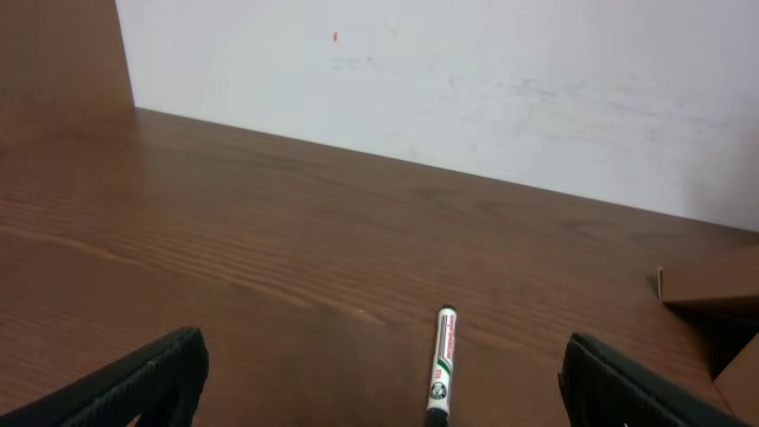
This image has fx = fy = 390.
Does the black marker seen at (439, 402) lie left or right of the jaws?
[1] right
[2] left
[1] right
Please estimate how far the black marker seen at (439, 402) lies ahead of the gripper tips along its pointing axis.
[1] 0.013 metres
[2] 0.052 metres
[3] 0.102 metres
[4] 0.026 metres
[3] 0.102 metres
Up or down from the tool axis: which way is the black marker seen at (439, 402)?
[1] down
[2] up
[1] down
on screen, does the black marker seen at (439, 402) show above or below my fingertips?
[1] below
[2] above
[1] below
